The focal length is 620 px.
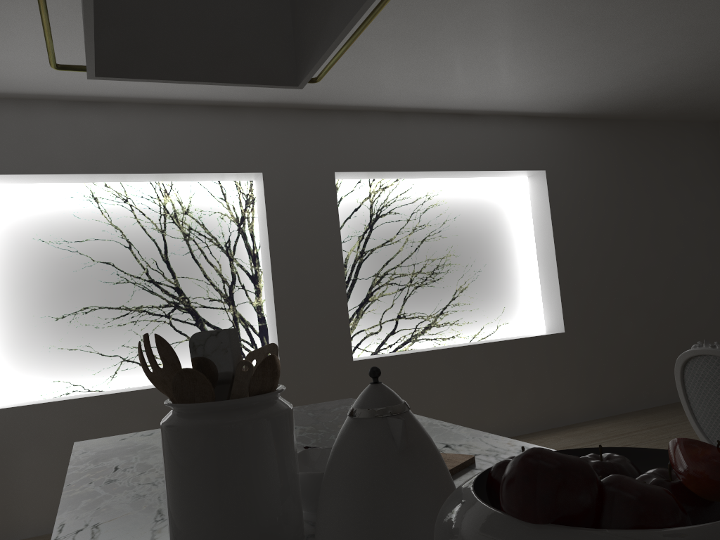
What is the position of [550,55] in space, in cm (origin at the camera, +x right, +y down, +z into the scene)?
(111, -125, 361)

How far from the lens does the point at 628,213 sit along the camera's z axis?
202 inches

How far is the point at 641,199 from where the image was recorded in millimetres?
5205

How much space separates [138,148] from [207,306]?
1107 millimetres

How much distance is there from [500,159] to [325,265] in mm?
1639

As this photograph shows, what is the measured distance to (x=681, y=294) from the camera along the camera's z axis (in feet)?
17.3

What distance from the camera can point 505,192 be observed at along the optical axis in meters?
5.18

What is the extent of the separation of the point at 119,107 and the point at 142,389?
1.66 metres

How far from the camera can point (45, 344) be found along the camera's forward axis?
377cm

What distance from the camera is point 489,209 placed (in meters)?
5.10

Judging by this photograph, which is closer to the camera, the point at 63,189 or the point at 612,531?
the point at 612,531

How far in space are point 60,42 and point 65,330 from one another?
1762 millimetres

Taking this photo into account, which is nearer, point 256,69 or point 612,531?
point 612,531

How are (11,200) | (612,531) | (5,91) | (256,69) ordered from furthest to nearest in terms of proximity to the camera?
(11,200) > (5,91) > (256,69) > (612,531)

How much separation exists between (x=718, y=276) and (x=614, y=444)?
2.36m

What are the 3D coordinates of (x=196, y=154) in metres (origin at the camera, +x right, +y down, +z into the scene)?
(-1.00, -0.71, 3.82)

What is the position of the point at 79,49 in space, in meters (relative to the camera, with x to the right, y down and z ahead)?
(-1.32, -1.04, 2.95)

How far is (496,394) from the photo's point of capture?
4481 mm

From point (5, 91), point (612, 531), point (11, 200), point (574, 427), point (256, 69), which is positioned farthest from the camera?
point (574, 427)

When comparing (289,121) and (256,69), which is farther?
(289,121)

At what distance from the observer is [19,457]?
3.31 metres

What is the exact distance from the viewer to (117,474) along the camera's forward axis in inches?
53.0

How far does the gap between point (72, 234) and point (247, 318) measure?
4.00 ft
